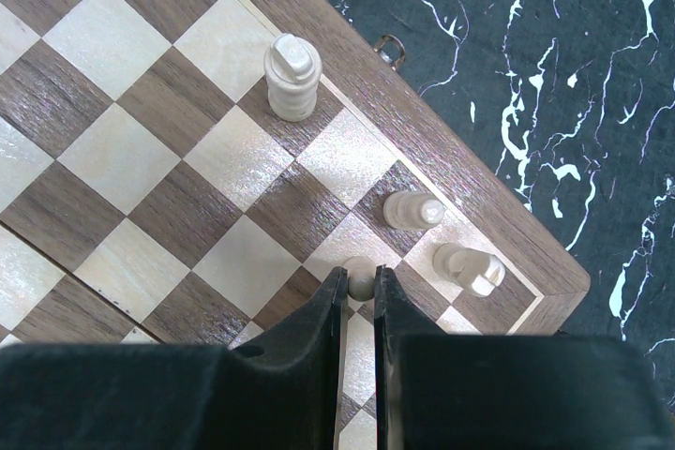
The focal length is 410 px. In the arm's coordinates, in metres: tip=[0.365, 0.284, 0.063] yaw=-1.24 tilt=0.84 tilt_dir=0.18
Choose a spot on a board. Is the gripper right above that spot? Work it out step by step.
Board: at (179, 206)
Going straight down, the gripper lands at: (354, 269)
Offset right in the picture ≈ -0.068 m
Offset up in the picture ≈ 0.027 m
Picture right, in the arm's axes = (cos(yaw), sin(yaw)) = (cos(-1.24), sin(-1.24)) = (0.325, -0.946)
Picture up, in the arm's axes = (-sin(yaw), cos(yaw)) = (0.946, 0.325)
Move = offset right × picture right + offset up × picture up = -0.068 × (0.325, -0.946) + 0.027 × (0.946, 0.325) = (0.003, 0.073) m
Goal = tip + move = (0.365, 0.284) + (0.003, 0.073) = (0.368, 0.357) m
Distance to move = √(0.003² + 0.073²) = 0.073 m
Lined up (within 0.02 m)? 0.073 ≥ 0.02, so no
